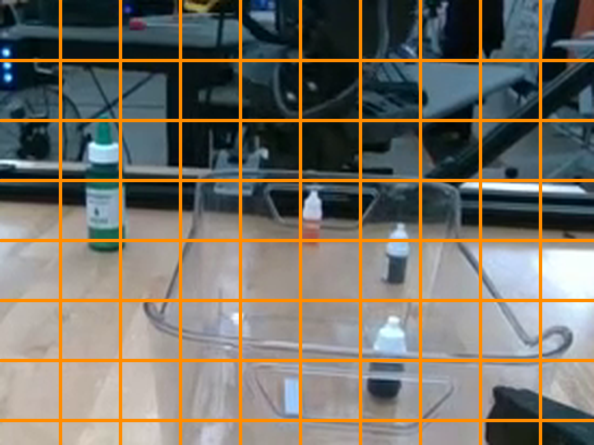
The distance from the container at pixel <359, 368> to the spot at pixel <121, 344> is 24.3 cm.
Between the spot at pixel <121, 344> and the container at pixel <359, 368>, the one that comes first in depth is the container at pixel <359, 368>.
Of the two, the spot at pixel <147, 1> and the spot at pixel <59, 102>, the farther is the spot at pixel <59, 102>.
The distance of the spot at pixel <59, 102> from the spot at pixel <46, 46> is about 227.6 cm.
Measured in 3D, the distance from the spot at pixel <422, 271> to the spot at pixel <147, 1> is 98.9 cm.
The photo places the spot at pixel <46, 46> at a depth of 116.7 cm.
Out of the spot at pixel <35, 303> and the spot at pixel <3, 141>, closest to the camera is the spot at pixel <35, 303>.
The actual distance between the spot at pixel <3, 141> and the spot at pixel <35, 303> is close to 301.8 cm.
